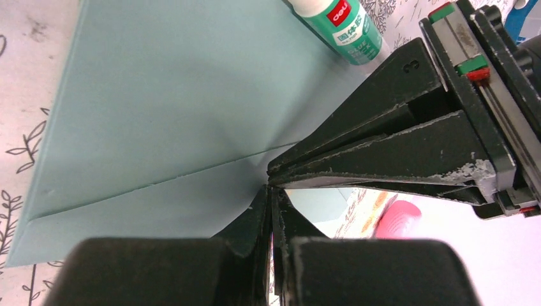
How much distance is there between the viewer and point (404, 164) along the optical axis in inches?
3.61

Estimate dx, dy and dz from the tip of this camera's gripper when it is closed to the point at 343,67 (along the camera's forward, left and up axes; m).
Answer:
(0.002, -0.039, 0.067)

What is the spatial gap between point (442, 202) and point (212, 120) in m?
0.471

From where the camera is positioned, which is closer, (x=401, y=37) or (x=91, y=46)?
(x=91, y=46)

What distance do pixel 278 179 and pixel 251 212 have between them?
0.028 m

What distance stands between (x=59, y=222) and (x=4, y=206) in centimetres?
1.5

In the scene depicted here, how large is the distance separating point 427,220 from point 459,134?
45.0 cm

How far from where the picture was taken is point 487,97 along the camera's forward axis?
3.42 inches

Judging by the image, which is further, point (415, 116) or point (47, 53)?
point (415, 116)

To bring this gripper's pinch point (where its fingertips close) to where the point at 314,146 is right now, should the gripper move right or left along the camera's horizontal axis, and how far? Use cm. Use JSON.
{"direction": "right", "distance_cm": 1.8}

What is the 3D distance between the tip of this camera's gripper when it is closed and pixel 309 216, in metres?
0.070

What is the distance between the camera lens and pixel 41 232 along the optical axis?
0.269ft

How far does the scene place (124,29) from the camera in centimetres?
7.3

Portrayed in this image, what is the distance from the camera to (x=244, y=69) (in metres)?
0.106

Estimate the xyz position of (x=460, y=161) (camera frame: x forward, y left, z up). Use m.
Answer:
(0.082, -0.056, -0.002)

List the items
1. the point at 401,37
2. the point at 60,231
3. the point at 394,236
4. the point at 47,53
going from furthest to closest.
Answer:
the point at 394,236
the point at 401,37
the point at 60,231
the point at 47,53

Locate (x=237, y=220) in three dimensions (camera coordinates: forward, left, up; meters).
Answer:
(0.094, 0.012, -0.022)

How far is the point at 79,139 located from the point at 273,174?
0.075m

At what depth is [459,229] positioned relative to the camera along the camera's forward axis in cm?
43.7

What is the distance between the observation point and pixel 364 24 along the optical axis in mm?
114

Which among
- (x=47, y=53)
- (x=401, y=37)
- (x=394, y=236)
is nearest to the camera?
(x=47, y=53)

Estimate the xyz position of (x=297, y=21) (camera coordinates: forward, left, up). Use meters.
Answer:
(0.113, -0.010, 0.055)

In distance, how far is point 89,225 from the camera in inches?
3.62

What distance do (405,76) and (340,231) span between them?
211 mm

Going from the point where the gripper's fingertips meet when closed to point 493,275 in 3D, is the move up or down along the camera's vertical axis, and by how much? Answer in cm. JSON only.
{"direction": "down", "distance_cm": 15.9}

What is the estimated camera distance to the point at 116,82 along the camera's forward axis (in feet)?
0.254

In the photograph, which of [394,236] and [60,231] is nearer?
[60,231]
